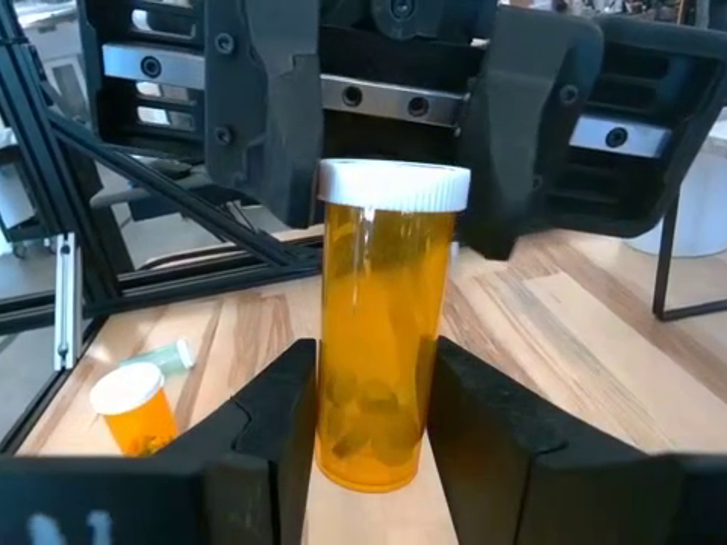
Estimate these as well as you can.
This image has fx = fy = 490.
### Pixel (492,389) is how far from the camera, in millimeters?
Looks like 80 millimeters.

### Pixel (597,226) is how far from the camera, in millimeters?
Looks like 164 millimeters.

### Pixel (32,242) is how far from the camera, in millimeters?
Looks like 3564 millimeters.

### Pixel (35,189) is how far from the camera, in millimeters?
Looks like 498 millimeters.

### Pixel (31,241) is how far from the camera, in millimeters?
Looks like 3557 millimeters.

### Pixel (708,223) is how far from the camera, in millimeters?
Looks like 470 millimeters.

